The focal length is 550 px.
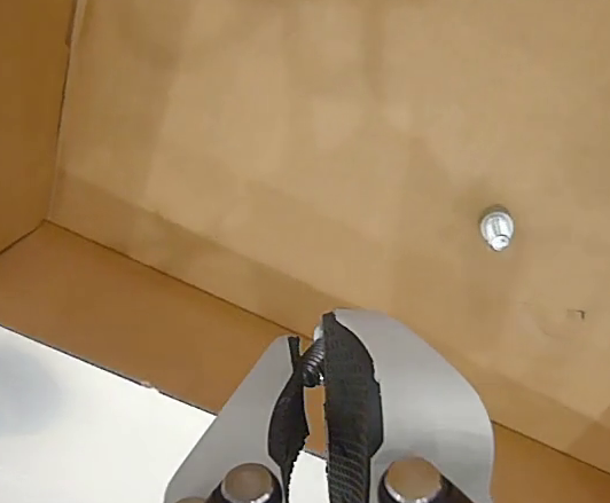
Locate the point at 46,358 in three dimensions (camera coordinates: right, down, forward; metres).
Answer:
(-0.132, 0.054, 0.282)

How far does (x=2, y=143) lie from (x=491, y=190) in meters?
0.17

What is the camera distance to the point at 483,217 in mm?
208

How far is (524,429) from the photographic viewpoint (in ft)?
0.81

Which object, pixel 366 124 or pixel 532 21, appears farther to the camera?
pixel 366 124

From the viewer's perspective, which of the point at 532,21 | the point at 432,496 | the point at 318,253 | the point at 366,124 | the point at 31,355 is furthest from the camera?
the point at 31,355

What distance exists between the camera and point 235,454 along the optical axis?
0.307 feet

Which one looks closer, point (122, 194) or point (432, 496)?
point (432, 496)

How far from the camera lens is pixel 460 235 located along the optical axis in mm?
214

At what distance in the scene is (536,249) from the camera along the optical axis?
210 millimetres

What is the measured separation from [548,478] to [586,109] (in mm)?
158

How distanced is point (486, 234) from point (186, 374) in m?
0.12

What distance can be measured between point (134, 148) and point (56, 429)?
0.18 metres

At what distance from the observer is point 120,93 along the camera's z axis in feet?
0.71

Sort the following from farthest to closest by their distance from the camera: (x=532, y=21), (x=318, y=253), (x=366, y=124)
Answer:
(x=318, y=253)
(x=366, y=124)
(x=532, y=21)

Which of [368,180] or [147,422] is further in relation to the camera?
[147,422]

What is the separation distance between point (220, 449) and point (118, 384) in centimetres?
20.7

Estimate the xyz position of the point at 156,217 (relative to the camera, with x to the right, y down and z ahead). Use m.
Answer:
(-0.062, -0.012, 0.234)

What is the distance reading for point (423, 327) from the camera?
9.21 inches

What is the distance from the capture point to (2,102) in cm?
18.8

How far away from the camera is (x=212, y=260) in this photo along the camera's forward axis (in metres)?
0.24

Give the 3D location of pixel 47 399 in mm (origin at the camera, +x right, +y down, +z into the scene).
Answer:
(-141, 80, 298)

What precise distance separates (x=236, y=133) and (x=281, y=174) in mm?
21
